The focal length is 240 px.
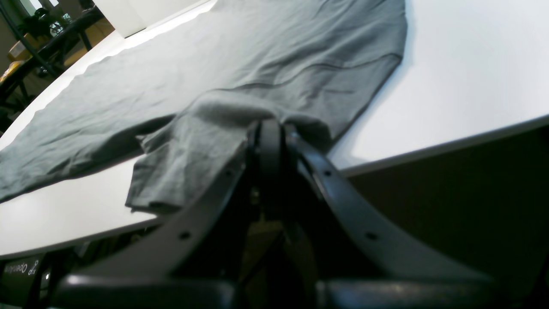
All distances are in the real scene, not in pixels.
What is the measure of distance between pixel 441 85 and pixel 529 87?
0.142 ft

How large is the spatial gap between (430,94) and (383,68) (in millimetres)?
45

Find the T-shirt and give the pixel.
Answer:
[206, 86]

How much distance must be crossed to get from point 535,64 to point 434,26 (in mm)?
88

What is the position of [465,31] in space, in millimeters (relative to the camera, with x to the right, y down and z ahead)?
(155, -100, 188)

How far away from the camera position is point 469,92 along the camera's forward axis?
0.15 metres

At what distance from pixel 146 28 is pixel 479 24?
0.79 metres

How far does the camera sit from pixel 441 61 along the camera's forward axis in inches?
6.85

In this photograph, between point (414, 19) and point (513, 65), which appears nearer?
point (513, 65)

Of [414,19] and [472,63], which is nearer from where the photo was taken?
[472,63]

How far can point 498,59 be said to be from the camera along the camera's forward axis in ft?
0.51

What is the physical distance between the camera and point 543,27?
163mm

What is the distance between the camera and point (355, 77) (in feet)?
0.62

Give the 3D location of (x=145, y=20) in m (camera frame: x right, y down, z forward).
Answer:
(-0.387, -0.401, 0.696)

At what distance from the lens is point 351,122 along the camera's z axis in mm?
161

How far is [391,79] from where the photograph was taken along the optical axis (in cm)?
17.9

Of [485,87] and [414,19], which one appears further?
[414,19]

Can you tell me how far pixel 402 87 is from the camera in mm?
169
